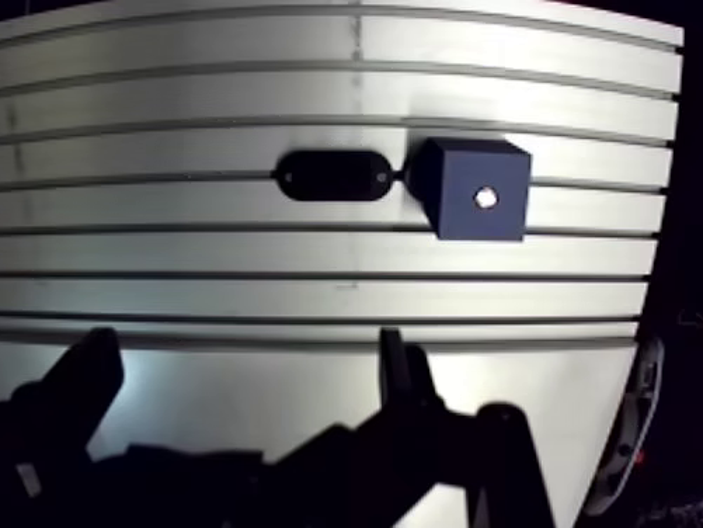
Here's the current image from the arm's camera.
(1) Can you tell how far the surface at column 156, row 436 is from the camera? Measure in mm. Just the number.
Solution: 579
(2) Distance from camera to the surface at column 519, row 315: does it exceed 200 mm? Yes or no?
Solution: yes
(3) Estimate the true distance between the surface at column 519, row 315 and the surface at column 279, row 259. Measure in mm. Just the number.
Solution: 254
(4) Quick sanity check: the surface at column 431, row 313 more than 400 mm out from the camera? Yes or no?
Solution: yes
